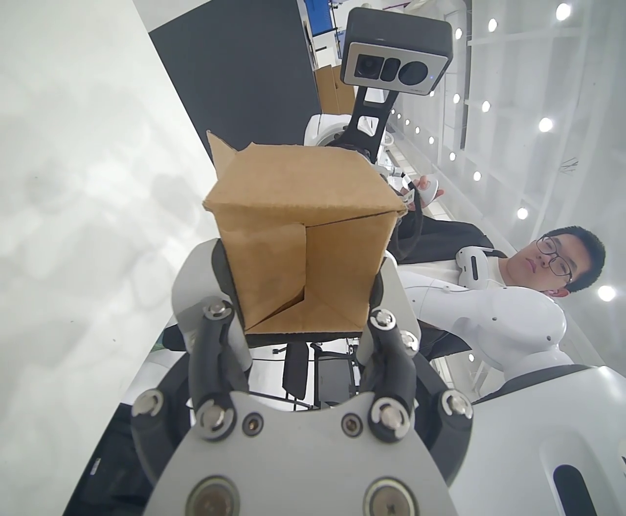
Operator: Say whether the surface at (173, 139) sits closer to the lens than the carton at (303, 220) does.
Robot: No.
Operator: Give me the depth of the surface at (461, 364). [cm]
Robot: 445.0
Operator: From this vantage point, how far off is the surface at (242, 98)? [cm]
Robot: 84.9
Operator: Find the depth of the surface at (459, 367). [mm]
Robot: 4440
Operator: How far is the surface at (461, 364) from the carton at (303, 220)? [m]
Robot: 5.709
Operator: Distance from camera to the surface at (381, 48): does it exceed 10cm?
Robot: Yes.
